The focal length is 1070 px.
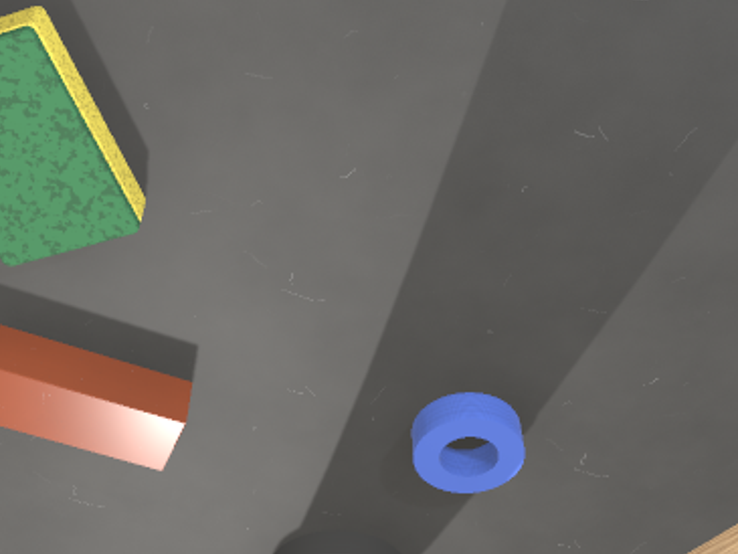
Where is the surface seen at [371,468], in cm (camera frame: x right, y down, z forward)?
(0.1, 10.9, 61.4)

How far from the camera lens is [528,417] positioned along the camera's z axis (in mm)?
589

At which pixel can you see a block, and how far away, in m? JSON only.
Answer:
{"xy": [81, 399], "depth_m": 0.532}

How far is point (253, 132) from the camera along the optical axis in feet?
1.545

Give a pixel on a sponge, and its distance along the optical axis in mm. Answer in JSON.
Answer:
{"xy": [19, 136], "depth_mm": 441}

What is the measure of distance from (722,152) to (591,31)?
0.089m

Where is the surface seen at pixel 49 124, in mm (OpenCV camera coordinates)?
(-132, -63, 438)

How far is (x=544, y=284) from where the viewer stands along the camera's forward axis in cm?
52.9

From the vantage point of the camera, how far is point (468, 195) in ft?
1.623

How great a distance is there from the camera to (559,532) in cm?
65.3

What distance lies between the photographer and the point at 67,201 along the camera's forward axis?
0.463 metres

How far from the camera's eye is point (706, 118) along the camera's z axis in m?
0.471

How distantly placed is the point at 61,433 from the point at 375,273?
7.18 inches

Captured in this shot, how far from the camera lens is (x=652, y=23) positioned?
442 millimetres
